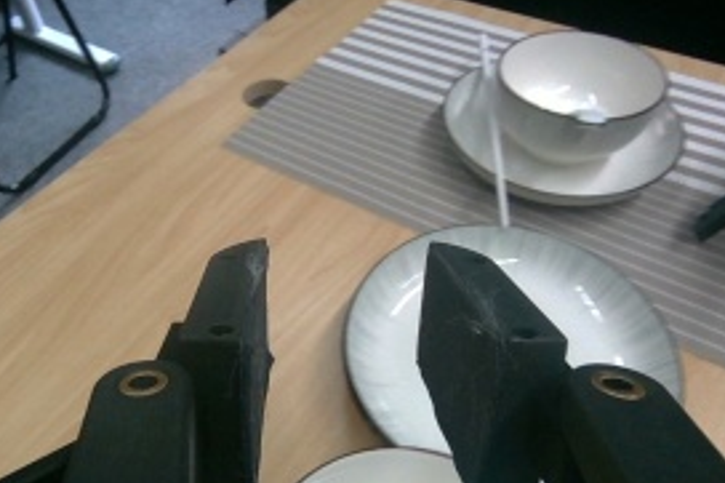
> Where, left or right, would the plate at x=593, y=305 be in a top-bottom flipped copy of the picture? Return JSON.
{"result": "right"}
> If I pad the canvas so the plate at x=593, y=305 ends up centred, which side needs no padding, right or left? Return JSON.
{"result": "left"}
